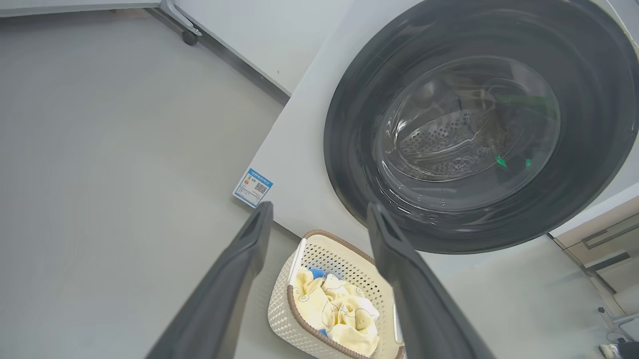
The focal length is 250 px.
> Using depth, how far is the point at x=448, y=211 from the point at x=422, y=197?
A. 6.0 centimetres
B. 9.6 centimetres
A. 6.0 centimetres
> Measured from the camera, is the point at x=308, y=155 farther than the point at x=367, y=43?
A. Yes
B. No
A. Yes
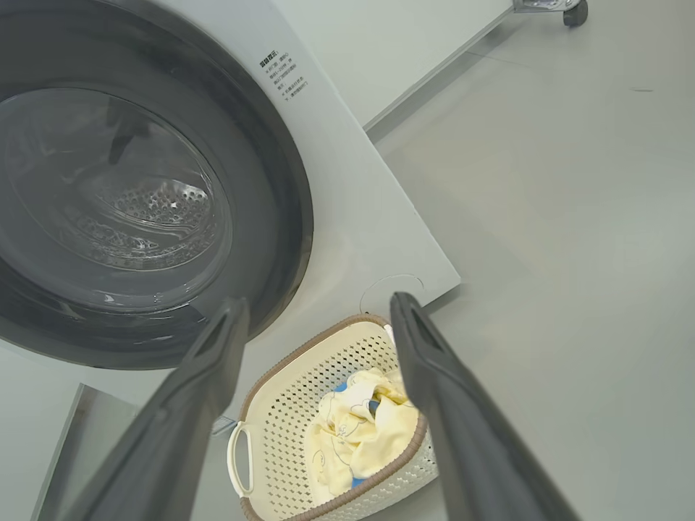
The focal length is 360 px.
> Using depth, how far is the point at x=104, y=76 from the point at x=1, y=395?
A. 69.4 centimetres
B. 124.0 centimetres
B. 124.0 centimetres
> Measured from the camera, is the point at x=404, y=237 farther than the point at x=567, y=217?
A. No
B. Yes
A. No
